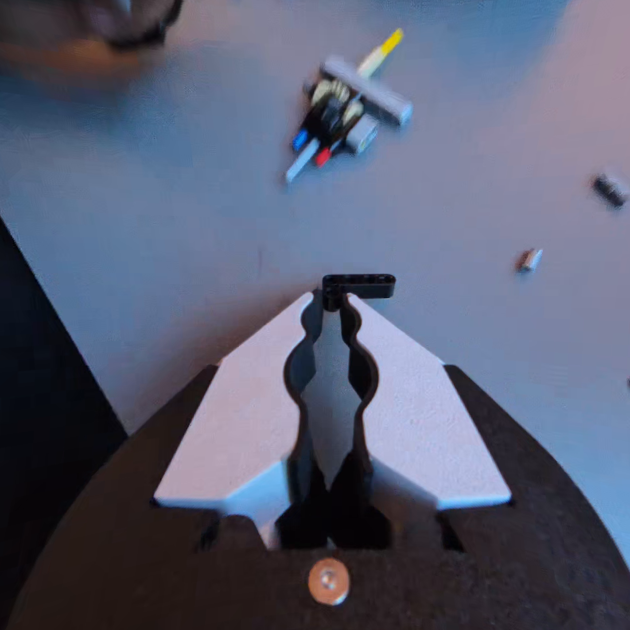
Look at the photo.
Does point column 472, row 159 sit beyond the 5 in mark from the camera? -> Yep
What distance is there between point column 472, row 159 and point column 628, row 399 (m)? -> 0.121 m
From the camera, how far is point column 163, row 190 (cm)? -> 21.0 cm
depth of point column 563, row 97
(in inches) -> 6.4 in
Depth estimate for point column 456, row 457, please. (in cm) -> 6.8 cm
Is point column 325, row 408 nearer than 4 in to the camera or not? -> Nope
